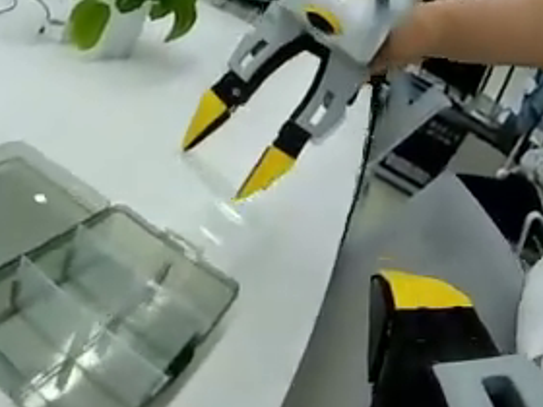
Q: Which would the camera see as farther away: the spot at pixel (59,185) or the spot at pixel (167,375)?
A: The spot at pixel (59,185) lies farther out.
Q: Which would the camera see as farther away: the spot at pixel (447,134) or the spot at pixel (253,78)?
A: The spot at pixel (447,134) lies farther out.
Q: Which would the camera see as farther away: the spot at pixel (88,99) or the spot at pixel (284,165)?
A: The spot at pixel (88,99) lies farther out.
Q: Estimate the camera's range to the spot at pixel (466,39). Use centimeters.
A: Roughly 31.4 cm.
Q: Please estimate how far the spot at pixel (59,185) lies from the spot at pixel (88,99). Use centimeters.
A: Best guess: 24.6 cm.
